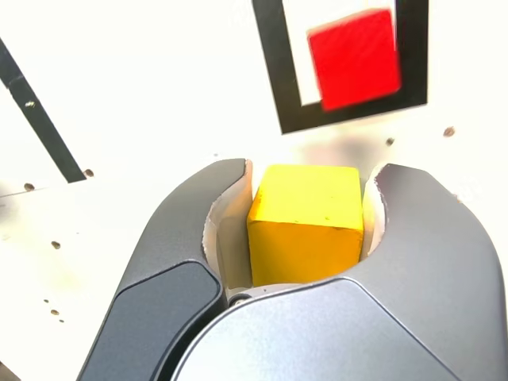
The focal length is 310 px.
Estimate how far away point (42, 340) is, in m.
0.409
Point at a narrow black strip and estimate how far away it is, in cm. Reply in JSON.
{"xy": [13, 78], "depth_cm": 22.3}
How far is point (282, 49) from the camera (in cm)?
19.4
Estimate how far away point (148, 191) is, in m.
0.262
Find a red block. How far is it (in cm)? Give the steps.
Pixel: (353, 49)
Edge pixels: (347, 16), (365, 100)
Size in pixels = √((365 − 347)² + (100 − 16)²) = 86 px
True size ≈ 4.2 cm
Depth = focal length × true size / size in pixels = 310 × 4.2 / 86 = 15.1 cm
